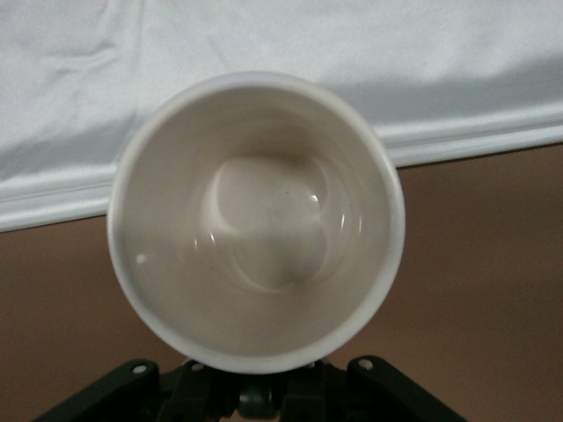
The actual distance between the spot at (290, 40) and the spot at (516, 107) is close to 5.9 inches.
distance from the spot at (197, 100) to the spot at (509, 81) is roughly 7.8 inches
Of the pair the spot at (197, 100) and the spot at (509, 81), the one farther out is the spot at (509, 81).
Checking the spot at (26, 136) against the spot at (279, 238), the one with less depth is the spot at (279, 238).
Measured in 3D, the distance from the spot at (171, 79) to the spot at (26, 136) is 4.6 inches.
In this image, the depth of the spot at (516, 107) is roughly 8.3 inches.
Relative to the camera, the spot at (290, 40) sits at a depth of 8.8 inches.
